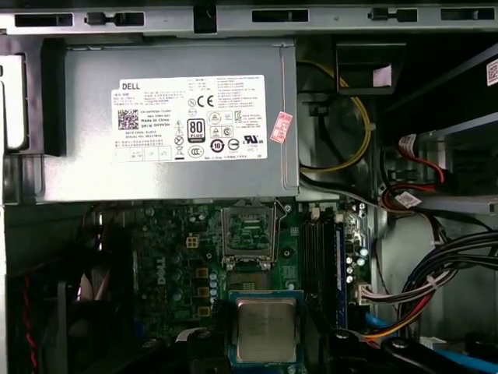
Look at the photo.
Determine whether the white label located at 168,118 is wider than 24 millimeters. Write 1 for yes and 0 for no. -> 1
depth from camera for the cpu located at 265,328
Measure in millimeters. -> 151 millimeters from the camera.
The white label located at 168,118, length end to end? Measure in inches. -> I'd put the white label located at 168,118 at 3.0 inches.
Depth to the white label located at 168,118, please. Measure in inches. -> Around 6.1 inches.
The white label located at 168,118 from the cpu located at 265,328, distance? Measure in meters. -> Estimated: 0.115 meters.
